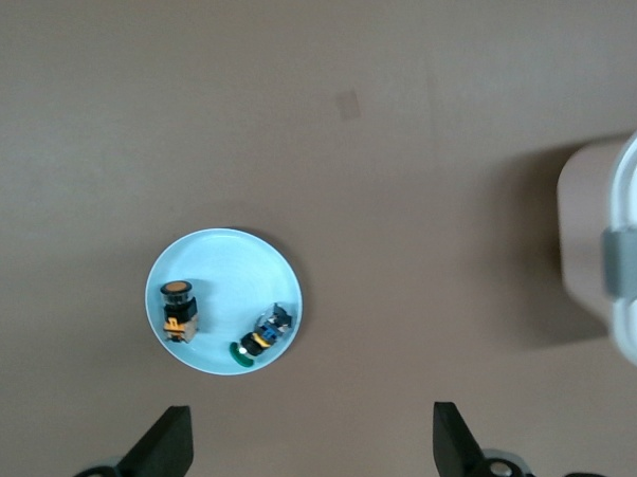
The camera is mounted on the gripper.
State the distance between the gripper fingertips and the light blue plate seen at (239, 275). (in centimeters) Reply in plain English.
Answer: Measured from the fingertips, the light blue plate seen at (239, 275) is 35.6 cm away.
